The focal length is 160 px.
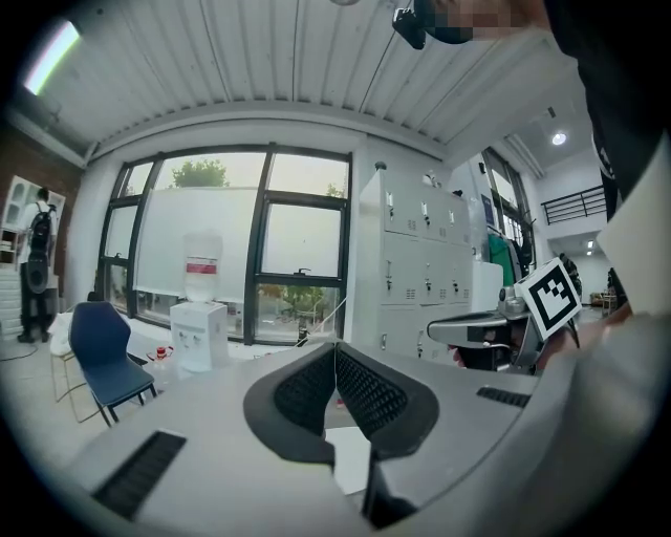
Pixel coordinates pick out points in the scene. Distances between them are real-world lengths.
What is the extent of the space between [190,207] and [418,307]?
8.155ft

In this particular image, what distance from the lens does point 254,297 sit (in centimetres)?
147.7

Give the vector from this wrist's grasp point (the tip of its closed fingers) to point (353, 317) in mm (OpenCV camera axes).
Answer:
(162, 411, 1209)

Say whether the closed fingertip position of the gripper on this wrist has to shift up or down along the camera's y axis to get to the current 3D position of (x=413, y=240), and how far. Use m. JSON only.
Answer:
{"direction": "up", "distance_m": 0.210}

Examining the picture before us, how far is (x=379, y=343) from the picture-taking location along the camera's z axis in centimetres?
91.8

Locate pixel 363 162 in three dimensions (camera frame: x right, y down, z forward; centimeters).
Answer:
(31.5, -109.9, 152.8)

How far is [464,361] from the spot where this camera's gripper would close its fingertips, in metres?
0.189

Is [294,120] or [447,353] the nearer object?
[447,353]

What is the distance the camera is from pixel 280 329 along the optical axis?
1575 mm

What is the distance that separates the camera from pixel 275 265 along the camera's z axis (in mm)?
1570

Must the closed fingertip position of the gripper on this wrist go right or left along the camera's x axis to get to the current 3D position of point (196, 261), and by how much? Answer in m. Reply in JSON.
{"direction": "left", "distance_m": 0.898}

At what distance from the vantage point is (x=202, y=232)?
2.876ft

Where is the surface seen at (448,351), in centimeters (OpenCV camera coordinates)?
(91.6, 71.1, 101.4)

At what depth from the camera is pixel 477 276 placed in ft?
3.560

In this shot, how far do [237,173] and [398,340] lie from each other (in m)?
2.305

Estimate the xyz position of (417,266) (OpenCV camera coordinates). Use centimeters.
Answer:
(56.7, 2.3, 100.1)

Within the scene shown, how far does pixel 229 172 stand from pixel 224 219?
619 millimetres

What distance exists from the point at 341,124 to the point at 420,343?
2.240m

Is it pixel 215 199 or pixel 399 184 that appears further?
pixel 215 199

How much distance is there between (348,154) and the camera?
1809 millimetres

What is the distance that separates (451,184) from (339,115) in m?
1.713

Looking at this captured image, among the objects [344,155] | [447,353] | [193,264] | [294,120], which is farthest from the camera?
[344,155]

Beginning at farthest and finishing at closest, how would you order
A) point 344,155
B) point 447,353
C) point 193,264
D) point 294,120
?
point 344,155 > point 294,120 > point 447,353 > point 193,264

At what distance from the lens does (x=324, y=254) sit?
65.78 inches

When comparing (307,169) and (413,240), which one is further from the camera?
(307,169)

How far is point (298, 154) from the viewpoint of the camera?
1.700m

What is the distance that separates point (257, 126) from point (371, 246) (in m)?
1.777
